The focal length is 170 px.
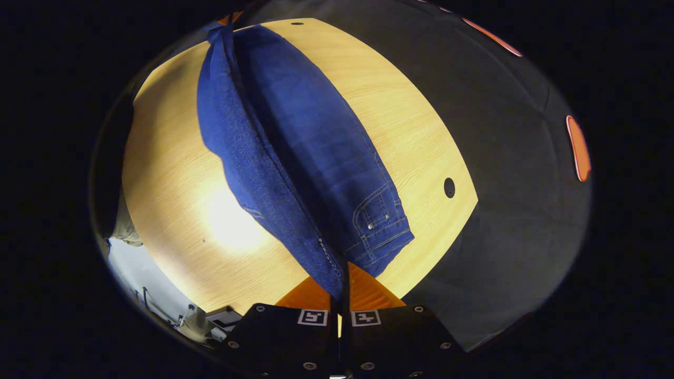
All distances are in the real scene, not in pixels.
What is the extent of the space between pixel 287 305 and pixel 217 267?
17.5 cm

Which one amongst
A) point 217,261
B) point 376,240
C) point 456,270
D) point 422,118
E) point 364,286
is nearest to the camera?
point 364,286

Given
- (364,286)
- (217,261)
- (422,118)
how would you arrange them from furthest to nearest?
(422,118), (217,261), (364,286)

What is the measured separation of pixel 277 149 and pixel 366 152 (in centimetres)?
13.5

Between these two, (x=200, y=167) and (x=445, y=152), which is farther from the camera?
(x=445, y=152)

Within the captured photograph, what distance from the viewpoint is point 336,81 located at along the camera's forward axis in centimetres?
26.3

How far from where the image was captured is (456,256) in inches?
18.49

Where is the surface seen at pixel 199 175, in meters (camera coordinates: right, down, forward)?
(-0.190, -0.029, 0.171)

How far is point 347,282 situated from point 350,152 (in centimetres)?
19.9

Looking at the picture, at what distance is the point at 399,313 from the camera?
0.195 feet

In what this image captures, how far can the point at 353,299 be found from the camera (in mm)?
84

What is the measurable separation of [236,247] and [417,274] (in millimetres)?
342

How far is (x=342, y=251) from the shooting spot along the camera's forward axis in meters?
0.224

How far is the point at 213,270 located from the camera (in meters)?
0.166

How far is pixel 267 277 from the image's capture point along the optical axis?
7.59 inches

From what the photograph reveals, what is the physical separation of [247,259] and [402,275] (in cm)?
27.1

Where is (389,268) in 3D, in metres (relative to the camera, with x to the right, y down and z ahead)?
(0.091, 0.150, 0.262)

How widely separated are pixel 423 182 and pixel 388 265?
19.8cm

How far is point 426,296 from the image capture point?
50.4 centimetres

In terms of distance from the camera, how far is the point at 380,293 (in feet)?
0.291

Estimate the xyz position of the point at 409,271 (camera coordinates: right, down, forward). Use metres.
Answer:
(0.142, 0.177, 0.281)

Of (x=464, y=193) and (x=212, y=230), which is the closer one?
(x=212, y=230)

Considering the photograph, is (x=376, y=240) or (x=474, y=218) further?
(x=474, y=218)
